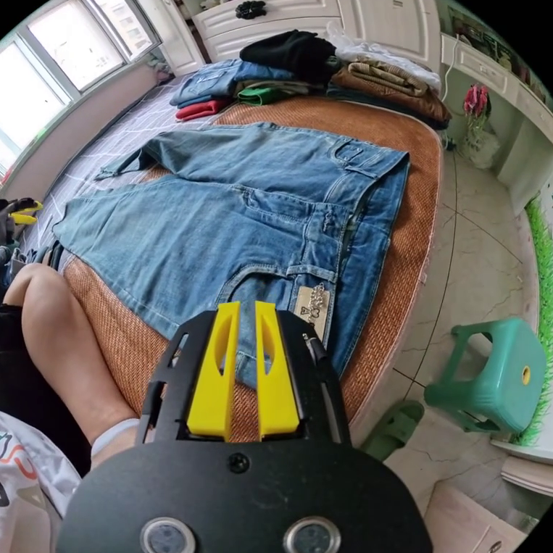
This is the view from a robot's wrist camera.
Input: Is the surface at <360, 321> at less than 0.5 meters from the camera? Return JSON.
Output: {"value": true}
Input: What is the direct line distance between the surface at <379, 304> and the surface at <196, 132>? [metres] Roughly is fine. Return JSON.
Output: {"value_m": 0.62}
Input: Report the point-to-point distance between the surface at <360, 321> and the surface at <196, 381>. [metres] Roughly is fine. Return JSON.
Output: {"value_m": 0.21}
